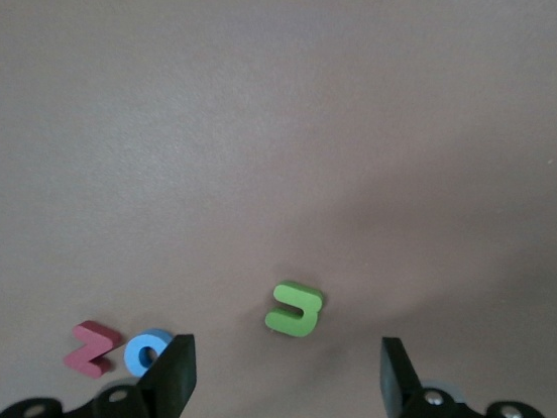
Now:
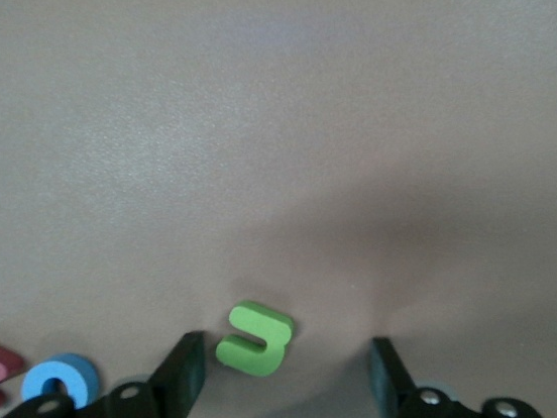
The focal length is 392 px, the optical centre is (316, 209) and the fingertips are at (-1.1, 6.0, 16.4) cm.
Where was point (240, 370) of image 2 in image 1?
[285, 332]
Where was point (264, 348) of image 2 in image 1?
[302, 315]
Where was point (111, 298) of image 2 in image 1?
[182, 285]
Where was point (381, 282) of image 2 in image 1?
[389, 259]
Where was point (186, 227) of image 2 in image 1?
[234, 227]
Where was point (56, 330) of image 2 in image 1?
[143, 312]
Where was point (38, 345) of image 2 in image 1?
[131, 324]
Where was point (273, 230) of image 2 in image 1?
[302, 225]
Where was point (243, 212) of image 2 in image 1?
[278, 213]
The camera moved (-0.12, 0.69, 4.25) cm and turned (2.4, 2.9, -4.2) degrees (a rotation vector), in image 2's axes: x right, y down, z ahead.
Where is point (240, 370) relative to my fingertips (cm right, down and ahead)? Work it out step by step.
Match in image 1: (285, 332)
Lens distortion: small
Without the rotation = (285, 332) rotated by (-2.4, -2.9, 4.2) degrees = (255, 348)
Shift in y = 348 - 370 = -22 px
Pixels from centre = 348 - 209 = 139 px
Depth = (focal length * move down - pixels from centre * move ahead) / shift = (392 * 0.69 - 139 * 4.25) / (-22) = (270.48 - 590.75) / (-22) = -320.27 / (-22) = 14.6 cm
Right of the camera = (x - centre x) * depth / focal length = (240 - 316) * 14.6 / 392 = -2.8 cm
Down from the camera = (y - centre y) * depth / focal length = (370 - 209) * 14.6 / 392 = 6.0 cm
From the fingertips = (right, down, depth) - fingertips = (-2.8, 6.0, 14.6) - (-1.1, 6.0, 16.4) = (-1.7, 0.0, -1.8) cm
Between the fingers? yes
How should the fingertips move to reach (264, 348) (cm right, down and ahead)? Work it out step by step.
Match in image 1: (302, 315)
Lens distortion: small, but the shift is too small to rely on once the turn is undone
Depth by eye ≈ 14.6 cm
Right of the camera = (x - centre x) * depth / focal length = (264 - 316) * 14.6 / 392 = -1.9 cm
Down from the camera = (y - centre y) * depth / focal length = (348 - 209) * 14.6 / 392 = 5.2 cm
From the fingertips = (right, down, depth) - fingertips = (-1.9, 5.2, 14.6) - (-1.1, 6.0, 16.4) = (-0.8, -0.8, -1.8) cm
Between the fingers? yes
